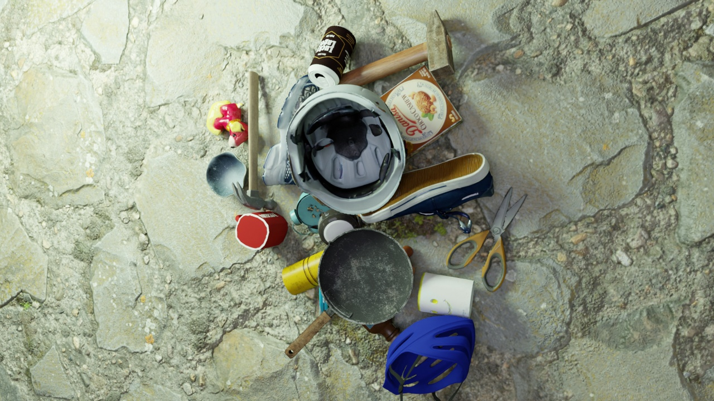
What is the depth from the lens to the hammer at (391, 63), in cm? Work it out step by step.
Edge pixels: (340, 83), (438, 14)
True size across the line of sight ~ 26.0 cm
Size in pixels = sqrt((438 - 340)**2 + (83 - 14)**2) = 120 px
Focal length ~ 510 px
Depth = focal length * true size / size in pixels = 510 * 26.0 / 120 = 110.5 cm
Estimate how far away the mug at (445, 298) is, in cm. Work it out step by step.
Edge pixels: (418, 291), (473, 300)
True size across the line of sight ~ 11.6 cm
Size in pixels = sqrt((473 - 418)**2 + (300 - 291)**2) = 56 px
Depth = focal length * true size / size in pixels = 510 * 11.6 / 56 = 105.6 cm
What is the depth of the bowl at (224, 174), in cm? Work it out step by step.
Edge pixels: (225, 152), (225, 197)
True size across the line of sight ~ 11.0 cm
Size in pixels = 197 - 152 = 45 px
Depth = focal length * true size / size in pixels = 510 * 11.0 / 45 = 124.7 cm
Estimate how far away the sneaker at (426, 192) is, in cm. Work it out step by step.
Edge pixels: (359, 217), (492, 176)
True size across the line of sight ~ 29.4 cm
Size in pixels = sqrt((492 - 359)**2 + (217 - 176)**2) = 139 px
Depth = focal length * true size / size in pixels = 510 * 29.4 / 139 = 107.9 cm
